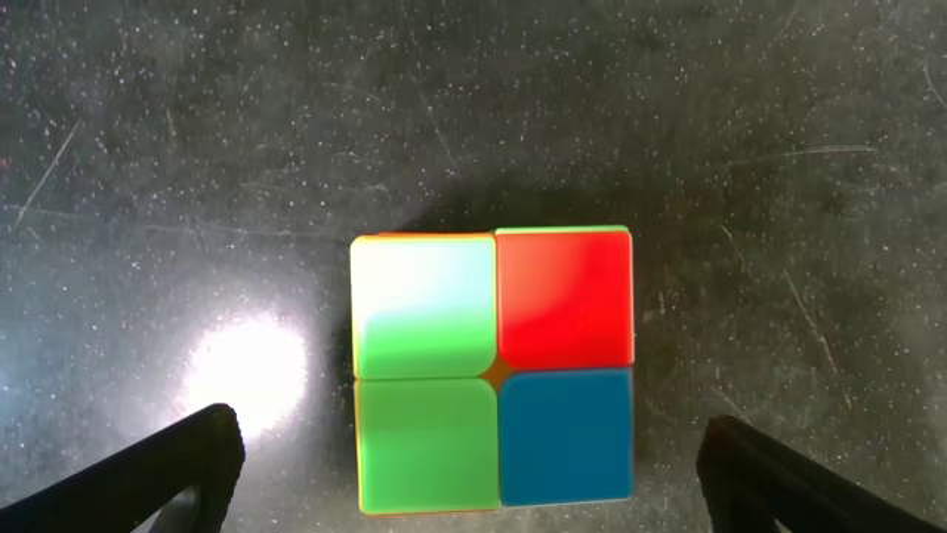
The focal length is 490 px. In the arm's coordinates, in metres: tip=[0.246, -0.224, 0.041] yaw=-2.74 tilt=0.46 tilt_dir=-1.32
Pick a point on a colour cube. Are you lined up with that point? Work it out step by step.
Colour cube: pixel (493, 370)
Going straight down, the gripper lands at: (472, 420)
Error right in the image ≈ 0.003 m
Error up in the image ≈ 0.014 m
Image right, in the arm's axes = (cos(yaw), sin(yaw)) = (cos(-2.74), sin(-2.74)) = (-0.920, -0.391)
Image up, in the arm's axes = (-sin(yaw), cos(yaw)) = (0.391, -0.920)
Move = error right × image right + error up × image up = 0.003 × (-0.920, -0.391) + 0.014 × (0.391, -0.920) = (0.003, -0.014) m
New position = tip + move = (0.246, -0.224) + (0.003, -0.014) = (0.249, -0.238) m
Length of the move = √(0.003² + (-0.014)²) = 0.014 m
Lined up (within 0.02 m)? 0.014 < 0.02, so yes
